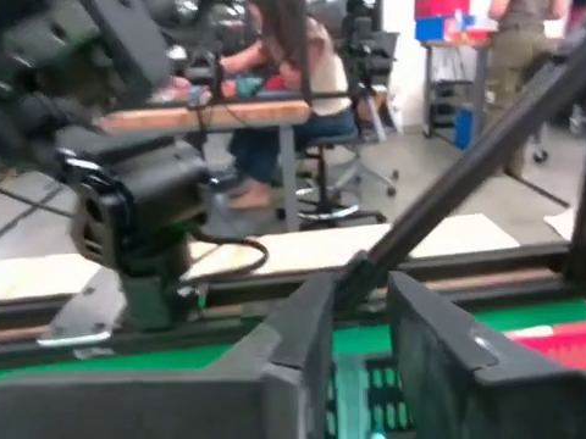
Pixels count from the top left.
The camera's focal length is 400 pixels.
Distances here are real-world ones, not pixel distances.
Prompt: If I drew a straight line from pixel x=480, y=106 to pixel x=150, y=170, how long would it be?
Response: ~298.0 centimeters

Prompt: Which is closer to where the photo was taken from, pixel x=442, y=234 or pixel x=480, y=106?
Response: pixel x=442, y=234

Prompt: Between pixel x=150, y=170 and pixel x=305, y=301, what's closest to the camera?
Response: pixel x=305, y=301

